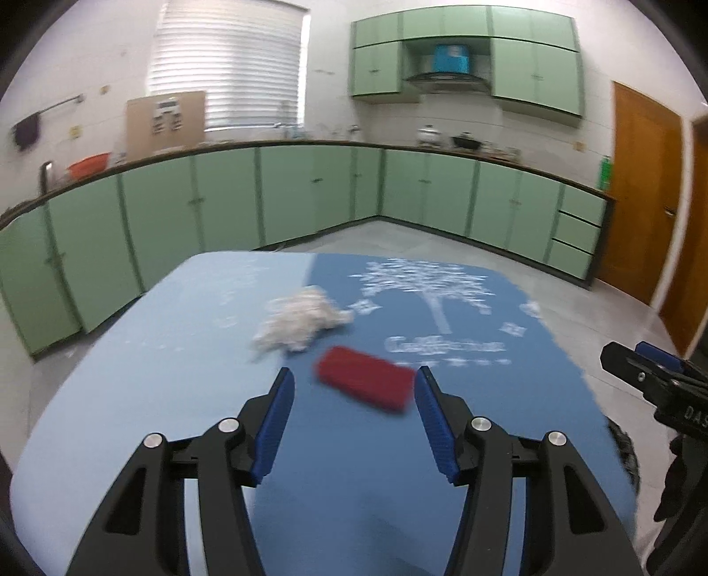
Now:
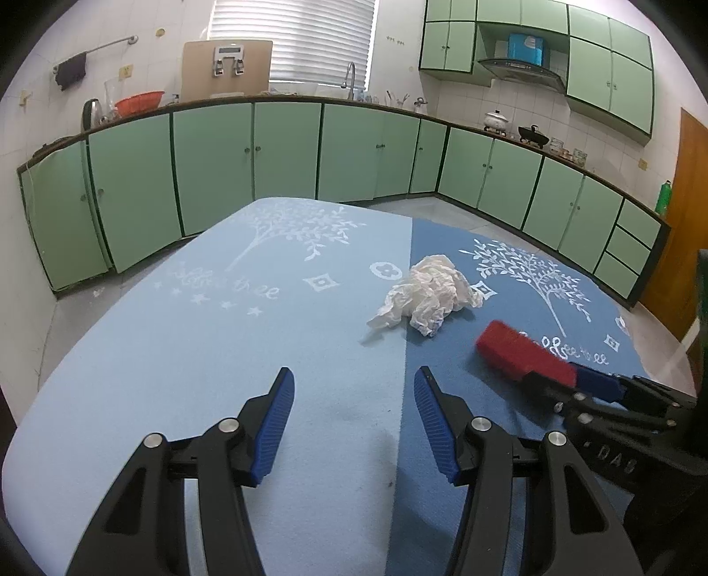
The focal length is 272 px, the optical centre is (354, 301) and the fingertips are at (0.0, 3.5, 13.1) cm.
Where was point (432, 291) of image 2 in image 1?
[296, 316]
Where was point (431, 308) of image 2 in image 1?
[297, 329]
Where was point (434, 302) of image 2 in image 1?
[300, 325]
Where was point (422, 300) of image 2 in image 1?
[288, 324]
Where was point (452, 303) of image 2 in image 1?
[320, 323]
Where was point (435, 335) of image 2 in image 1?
[308, 349]
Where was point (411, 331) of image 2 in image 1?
[286, 348]
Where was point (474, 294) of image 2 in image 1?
[344, 312]
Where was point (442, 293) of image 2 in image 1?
[305, 316]
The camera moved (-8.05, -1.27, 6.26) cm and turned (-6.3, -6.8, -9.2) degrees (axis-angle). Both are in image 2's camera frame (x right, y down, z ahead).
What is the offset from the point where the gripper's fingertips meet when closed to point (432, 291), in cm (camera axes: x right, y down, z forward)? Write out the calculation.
Match in image 1: (296, 316)
Lens distortion: small
With the camera's turn undone = (296, 316) rotated by (6.3, 6.8, 9.2) degrees = (330, 279)
Disparity in x = 330 − 432 = -102 px
Pixels from centre = 330 − 354 = -24 px
Depth = (focal length × move right − pixels from centre × move ahead) ÷ disparity = (272 × (-8.05) − (-24) × 6.26) ÷ (-102) = (-2189.6 − (-150.24)) ÷ (-102) = -2039.36 ÷ (-102) = 20.0 cm
Right of the camera ≈ 6.0 cm
Down from the camera ≈ -0.8 cm
From the fingertips = (right, down, depth) − fingertips = (6.0, -0.8, 20.0) − (0.0, 3.5, 13.1) = (6.0, -4.3, 6.9) cm
Between the fingers? no
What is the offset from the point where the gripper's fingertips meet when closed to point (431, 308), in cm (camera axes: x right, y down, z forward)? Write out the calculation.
Match in image 1: (297, 329)
Lens distortion: small
With the camera's turn undone = (297, 329) rotated by (6.3, 6.8, 9.2) degrees = (329, 292)
Disparity in x = 329 − 431 = -102 px
Pixels from centre = 329 − 354 = -25 px
Depth = (focal length × move right − pixels from centre × move ahead) ÷ disparity = (272 × (-8.05) − (-25) × 6.26) ÷ (-102) = (-2189.6 − (-156.5)) ÷ (-102) = -2033.1 ÷ (-102) = 19.9 cm
Right of the camera ≈ 5.8 cm
Down from the camera ≈ 0.5 cm
From the fingertips = (right, down, depth) − fingertips = (5.8, 0.5, 19.9) − (0.0, 3.5, 13.1) = (5.8, -3.0, 6.8) cm
Between the fingers? no
